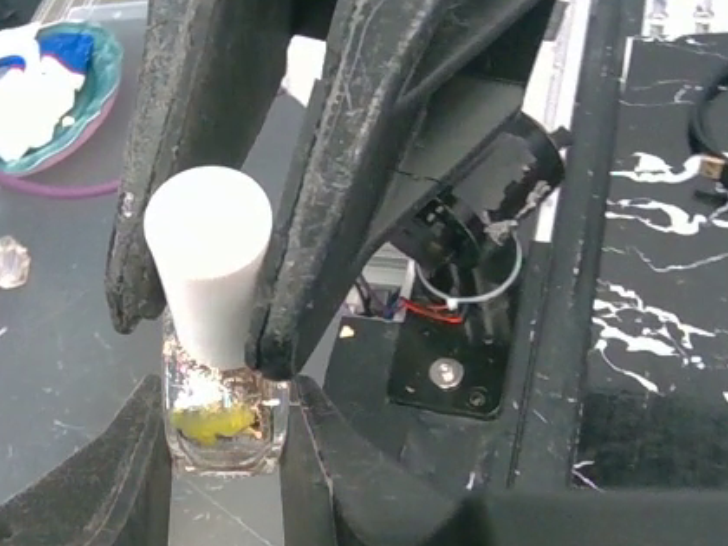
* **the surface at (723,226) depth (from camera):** 19.4 in.
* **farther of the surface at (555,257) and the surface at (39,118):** The surface at (39,118).
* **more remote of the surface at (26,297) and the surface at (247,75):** The surface at (26,297).
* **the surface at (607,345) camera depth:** 18.4 in.
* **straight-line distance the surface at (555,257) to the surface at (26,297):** 16.3 in.
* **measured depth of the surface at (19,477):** 20.1 in.
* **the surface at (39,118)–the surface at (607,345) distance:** 19.8 in.
